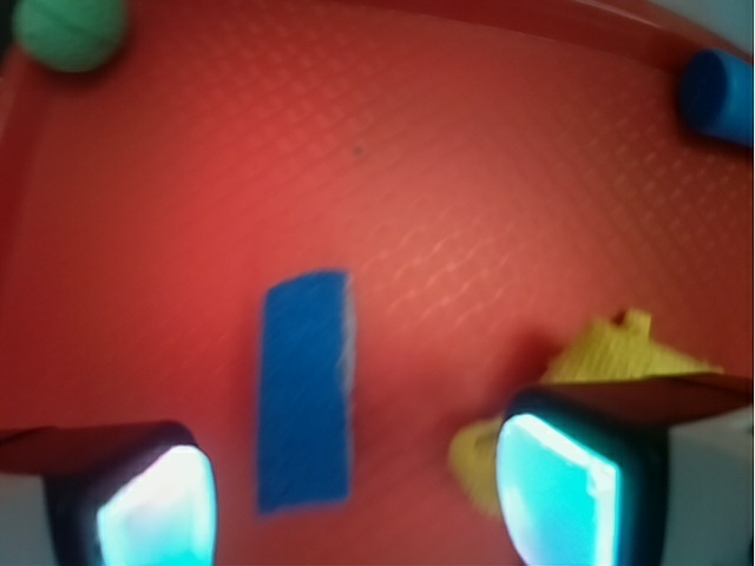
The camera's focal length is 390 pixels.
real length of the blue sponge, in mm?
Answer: 68 millimeters, roughly.
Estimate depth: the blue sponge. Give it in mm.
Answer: That's 113 millimeters.
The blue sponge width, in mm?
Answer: Best guess: 27 millimeters.
